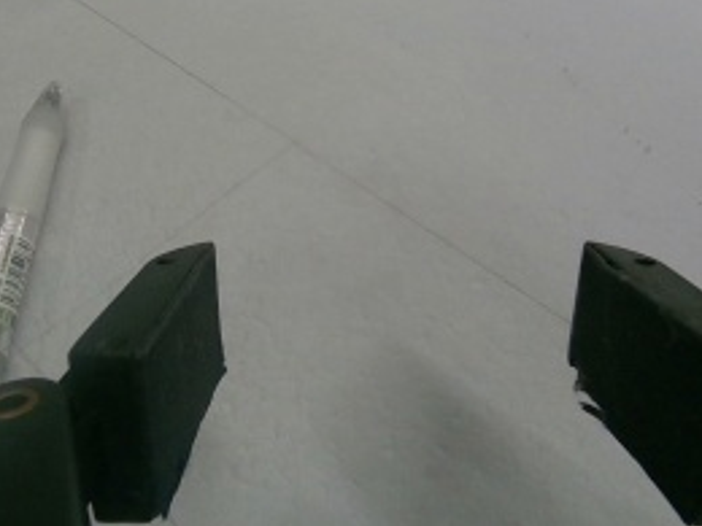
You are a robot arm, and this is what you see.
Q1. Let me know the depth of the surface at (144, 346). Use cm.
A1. The depth is 6.6cm.

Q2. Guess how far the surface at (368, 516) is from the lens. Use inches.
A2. Around 4.7in.

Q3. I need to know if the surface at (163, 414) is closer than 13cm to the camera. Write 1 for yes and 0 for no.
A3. 1

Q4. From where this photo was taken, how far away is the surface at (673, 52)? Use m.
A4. 0.211m or so.

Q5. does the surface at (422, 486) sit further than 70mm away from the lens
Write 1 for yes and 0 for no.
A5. 1

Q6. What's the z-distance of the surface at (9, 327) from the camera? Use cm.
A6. 13.8cm.

